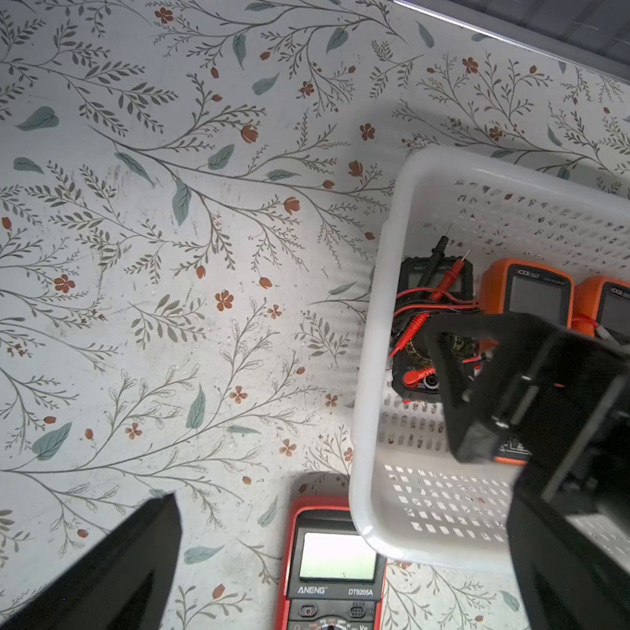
(1) Along the tool's up/down axis, how far is the red multimeter from the gripper's pointing line? In cm, please. A rough figure will do.
Solution: down: 21 centimeters
(2) Give the two-axis move, ignoring depth, that centers the gripper on the basket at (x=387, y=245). In cm, please. A rough figure will do.
Solution: right: 3 centimeters, then up: 2 centimeters
(3) Would moving the gripper 5.7 centimeters in its pointing direction leave it still before the red multimeter? Reply YES or NO.
Solution: YES
(4) How much does the wrist need to advance for the fingertips to be even with the basket? In cm, please. A rough figure will do.
Solution: around 17 centimeters
